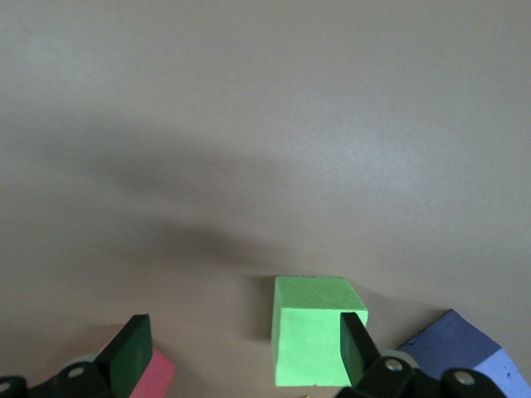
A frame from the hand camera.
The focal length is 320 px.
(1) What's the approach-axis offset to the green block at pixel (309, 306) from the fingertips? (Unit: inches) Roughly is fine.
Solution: Looks like 2 in.
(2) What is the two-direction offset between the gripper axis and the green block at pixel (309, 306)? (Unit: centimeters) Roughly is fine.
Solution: To line the gripper up with the green block at pixel (309, 306) in its own frame, it should move 4 cm to the right and 2 cm down.
